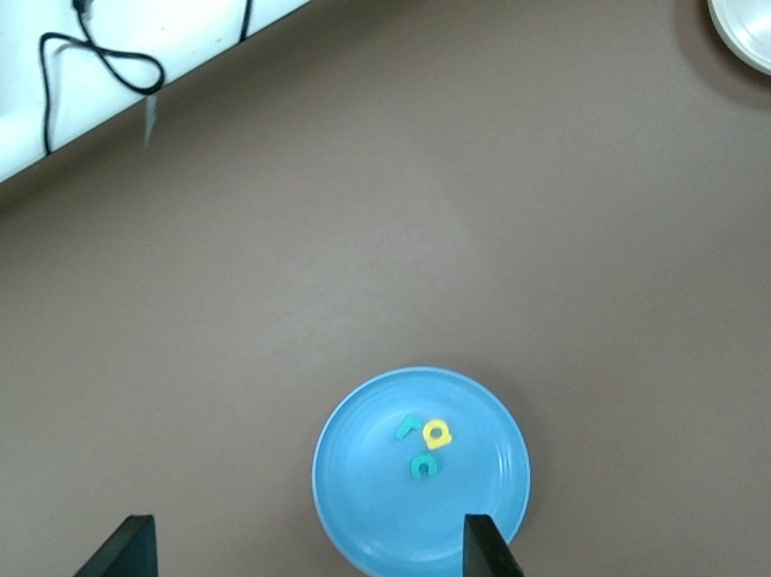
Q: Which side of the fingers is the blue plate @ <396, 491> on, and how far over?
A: right 58 mm
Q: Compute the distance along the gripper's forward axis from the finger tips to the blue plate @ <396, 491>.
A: 315 mm
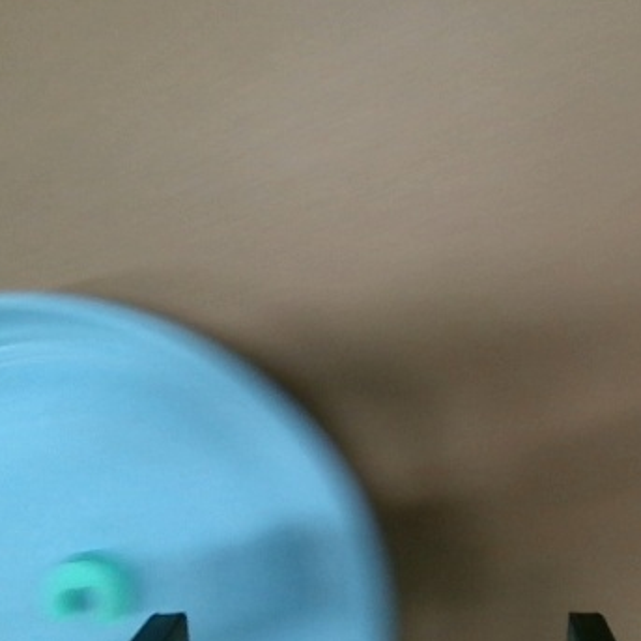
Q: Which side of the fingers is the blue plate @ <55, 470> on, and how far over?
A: left 101 mm
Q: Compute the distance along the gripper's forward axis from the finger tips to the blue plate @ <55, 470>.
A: 55 mm
